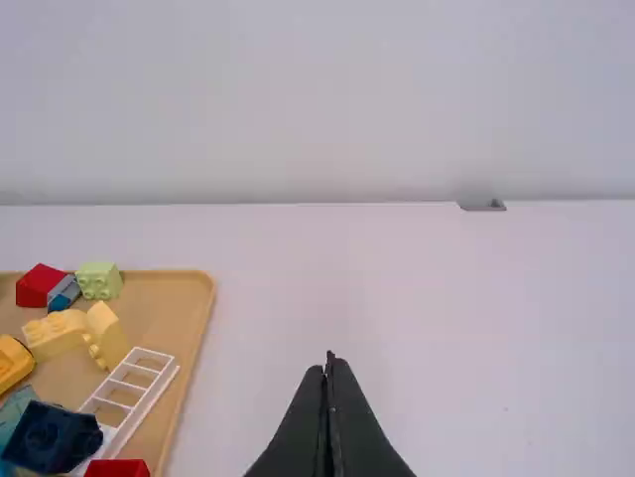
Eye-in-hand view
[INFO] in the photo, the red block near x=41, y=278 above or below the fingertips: above
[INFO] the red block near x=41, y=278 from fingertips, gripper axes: left 27.7 cm, down 12.3 cm and forward 24.9 cm
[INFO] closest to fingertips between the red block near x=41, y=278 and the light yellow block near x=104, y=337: the light yellow block
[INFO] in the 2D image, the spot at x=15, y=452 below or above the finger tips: below
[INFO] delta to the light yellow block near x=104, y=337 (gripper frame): left 17.1 cm, down 12.3 cm and forward 16.3 cm
